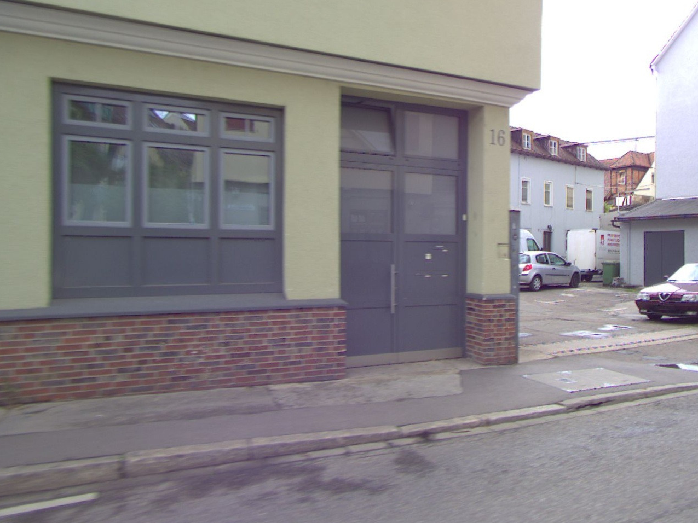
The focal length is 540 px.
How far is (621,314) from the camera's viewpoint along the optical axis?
497 inches

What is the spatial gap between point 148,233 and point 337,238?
1988mm

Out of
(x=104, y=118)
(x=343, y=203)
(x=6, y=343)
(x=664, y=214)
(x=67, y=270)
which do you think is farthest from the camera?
(x=664, y=214)

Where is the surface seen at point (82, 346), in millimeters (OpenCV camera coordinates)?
(-2486, 766, 5476)

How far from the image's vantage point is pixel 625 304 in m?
14.8

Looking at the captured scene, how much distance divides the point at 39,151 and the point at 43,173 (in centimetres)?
19

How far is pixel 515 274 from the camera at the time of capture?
7.26 meters

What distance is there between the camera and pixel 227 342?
5.90m

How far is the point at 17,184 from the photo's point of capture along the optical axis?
5.34 metres

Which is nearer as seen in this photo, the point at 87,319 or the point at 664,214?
the point at 87,319

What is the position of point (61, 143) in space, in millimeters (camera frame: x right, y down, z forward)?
(-2730, -1090, 5543)

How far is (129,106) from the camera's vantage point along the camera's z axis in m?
5.68

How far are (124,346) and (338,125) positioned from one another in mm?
3186

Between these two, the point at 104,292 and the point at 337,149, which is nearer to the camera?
the point at 104,292

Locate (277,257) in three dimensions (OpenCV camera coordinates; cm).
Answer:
(-79, -4, 627)

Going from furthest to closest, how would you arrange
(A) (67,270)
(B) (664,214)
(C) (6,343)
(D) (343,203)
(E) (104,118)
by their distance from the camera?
1. (B) (664,214)
2. (D) (343,203)
3. (E) (104,118)
4. (A) (67,270)
5. (C) (6,343)

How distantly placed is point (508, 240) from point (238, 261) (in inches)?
138

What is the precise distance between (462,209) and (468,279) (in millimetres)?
934

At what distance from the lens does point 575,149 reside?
33.7m

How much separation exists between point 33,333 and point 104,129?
196cm

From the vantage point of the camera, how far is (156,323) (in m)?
5.67

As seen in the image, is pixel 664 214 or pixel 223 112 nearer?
pixel 223 112

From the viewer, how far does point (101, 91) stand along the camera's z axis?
565 cm
